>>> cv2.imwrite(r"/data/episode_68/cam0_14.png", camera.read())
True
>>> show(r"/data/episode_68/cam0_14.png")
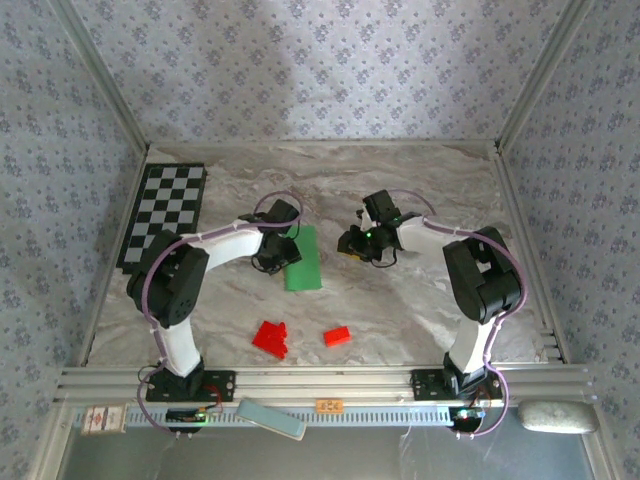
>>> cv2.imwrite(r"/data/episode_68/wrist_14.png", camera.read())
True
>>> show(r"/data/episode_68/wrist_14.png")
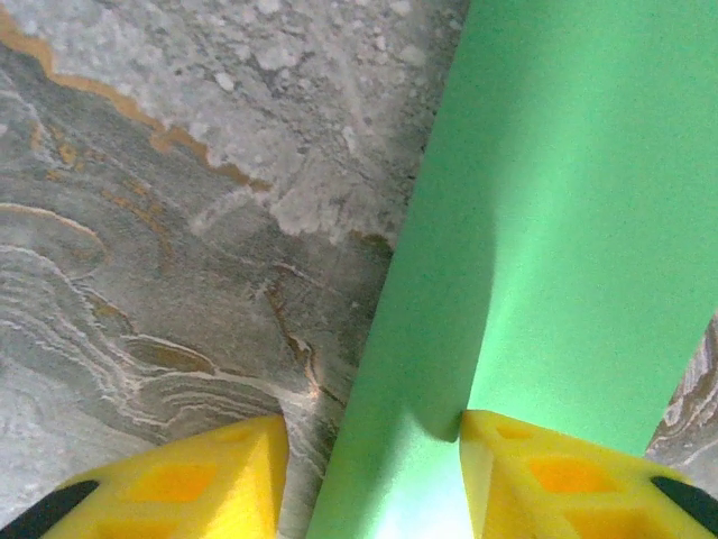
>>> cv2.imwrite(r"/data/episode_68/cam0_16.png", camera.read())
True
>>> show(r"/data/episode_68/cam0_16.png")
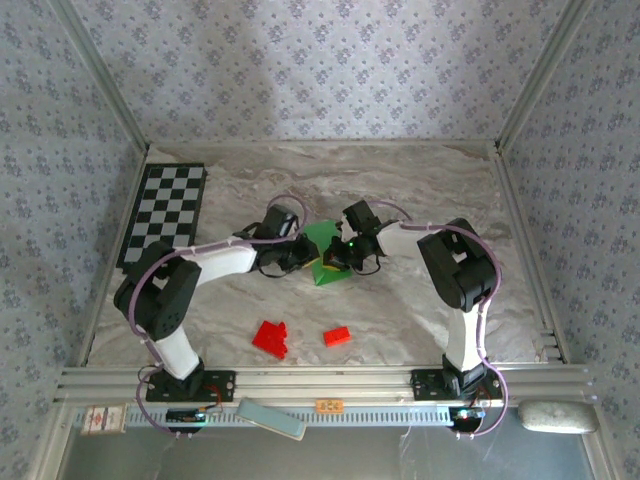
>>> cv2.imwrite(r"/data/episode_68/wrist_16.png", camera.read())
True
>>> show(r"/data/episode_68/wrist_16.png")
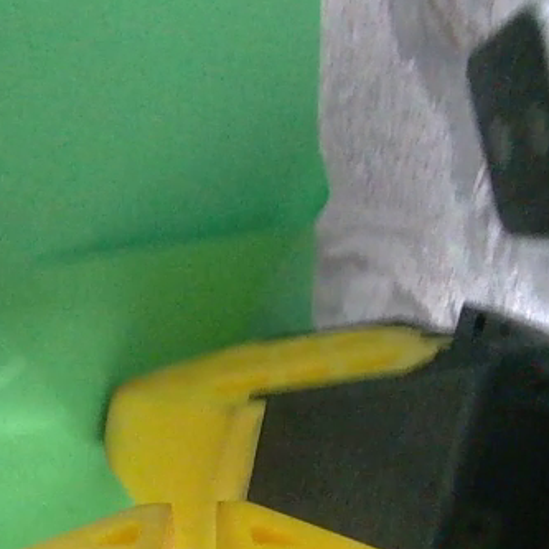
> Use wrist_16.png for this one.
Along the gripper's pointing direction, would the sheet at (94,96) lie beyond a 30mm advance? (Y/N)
Y
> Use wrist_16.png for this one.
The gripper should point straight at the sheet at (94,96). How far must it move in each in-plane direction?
Left: 17mm; up: 54mm
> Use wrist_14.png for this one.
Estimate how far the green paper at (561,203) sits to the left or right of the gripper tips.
Right: 35mm
